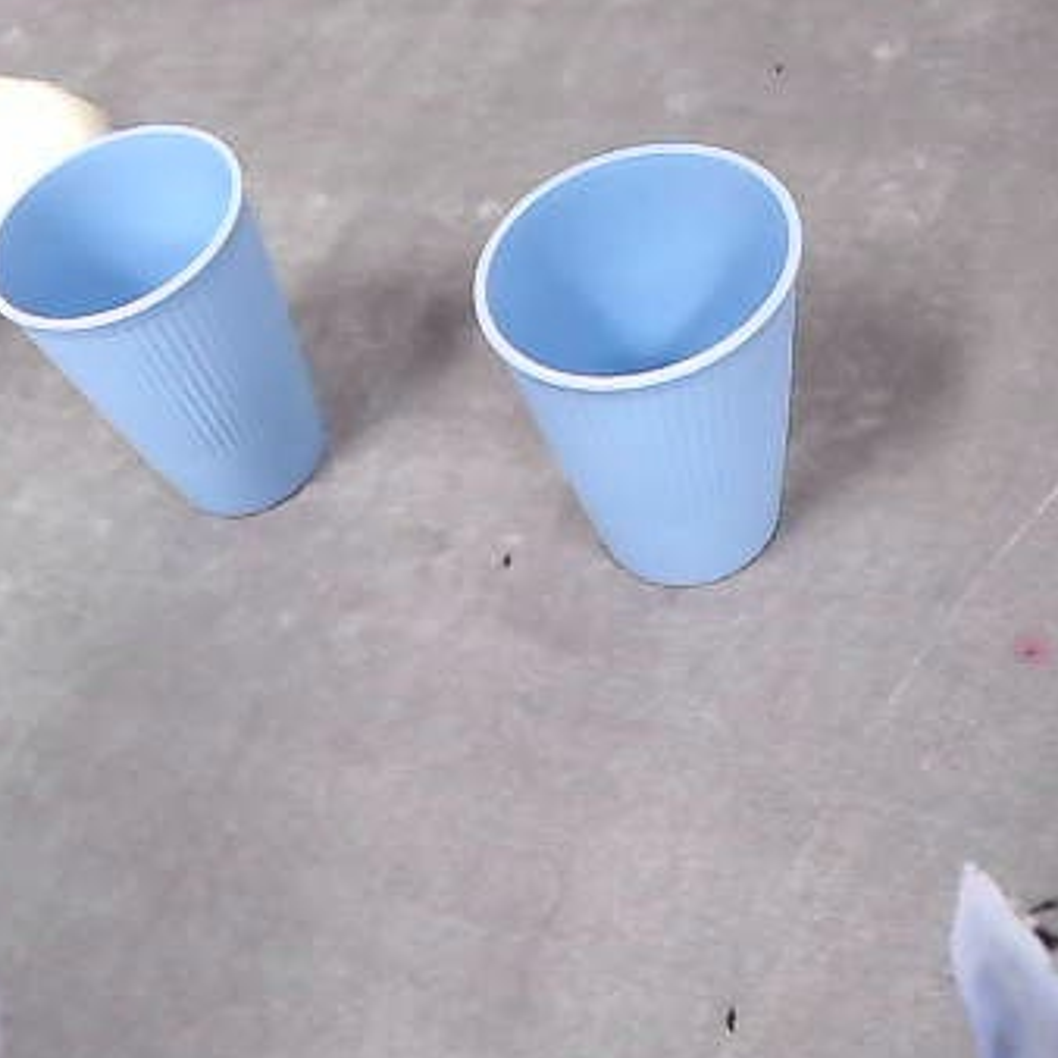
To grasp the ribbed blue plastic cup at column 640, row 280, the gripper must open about 7 cm.
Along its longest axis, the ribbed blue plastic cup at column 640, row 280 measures 12 cm.
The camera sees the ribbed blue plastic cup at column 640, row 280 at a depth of 40 cm.
